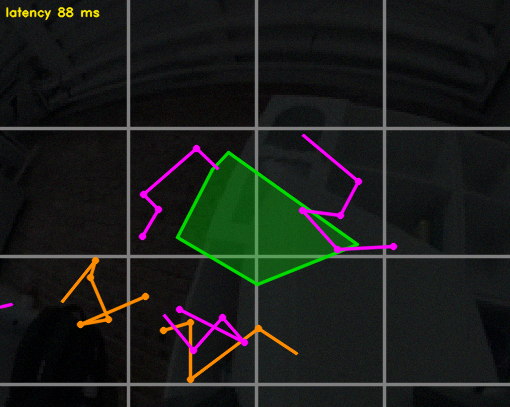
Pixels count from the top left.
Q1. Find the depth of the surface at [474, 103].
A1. 1.19 metres

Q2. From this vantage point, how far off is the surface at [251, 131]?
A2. 1.43 metres

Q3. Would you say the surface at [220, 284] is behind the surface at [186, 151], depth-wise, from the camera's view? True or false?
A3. false

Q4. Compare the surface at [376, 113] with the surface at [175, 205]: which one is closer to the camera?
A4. the surface at [376, 113]

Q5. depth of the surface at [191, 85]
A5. 2.02 metres

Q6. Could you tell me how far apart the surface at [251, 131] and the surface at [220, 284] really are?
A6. 0.96 metres

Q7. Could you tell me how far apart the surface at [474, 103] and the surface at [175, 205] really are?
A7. 2.02 metres

